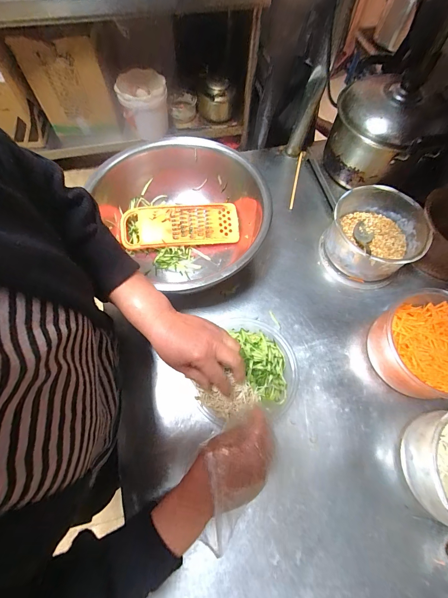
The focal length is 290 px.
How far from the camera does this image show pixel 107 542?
30.3 centimetres

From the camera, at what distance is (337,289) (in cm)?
58.1

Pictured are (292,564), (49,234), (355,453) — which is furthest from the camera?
(355,453)

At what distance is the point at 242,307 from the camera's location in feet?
1.817

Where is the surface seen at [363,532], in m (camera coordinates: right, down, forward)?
(0.205, 0.342, 0.423)

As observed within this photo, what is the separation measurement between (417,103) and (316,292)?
15.00 inches

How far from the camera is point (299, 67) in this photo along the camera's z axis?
635mm

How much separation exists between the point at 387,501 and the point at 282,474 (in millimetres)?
163

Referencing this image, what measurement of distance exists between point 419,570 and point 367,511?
93mm

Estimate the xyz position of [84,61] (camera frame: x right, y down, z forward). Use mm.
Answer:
(-626, -1066, 1295)

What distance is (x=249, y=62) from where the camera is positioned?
135.5 cm

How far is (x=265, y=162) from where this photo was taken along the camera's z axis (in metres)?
0.728

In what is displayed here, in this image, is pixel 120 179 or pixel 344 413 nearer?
pixel 344 413

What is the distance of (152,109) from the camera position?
1.528m

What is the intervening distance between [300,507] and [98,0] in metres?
1.654

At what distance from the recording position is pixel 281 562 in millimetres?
405

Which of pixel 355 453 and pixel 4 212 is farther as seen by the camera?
pixel 355 453

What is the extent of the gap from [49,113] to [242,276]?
1556 mm

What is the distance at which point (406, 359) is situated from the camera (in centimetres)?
47.3

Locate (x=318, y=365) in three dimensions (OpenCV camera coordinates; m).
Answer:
(0.169, 0.119, 0.517)

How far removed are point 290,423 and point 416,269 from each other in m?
0.402

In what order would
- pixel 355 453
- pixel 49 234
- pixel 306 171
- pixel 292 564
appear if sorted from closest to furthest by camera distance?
pixel 49 234 < pixel 292 564 < pixel 355 453 < pixel 306 171

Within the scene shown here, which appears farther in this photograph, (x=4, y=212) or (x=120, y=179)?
(x=120, y=179)
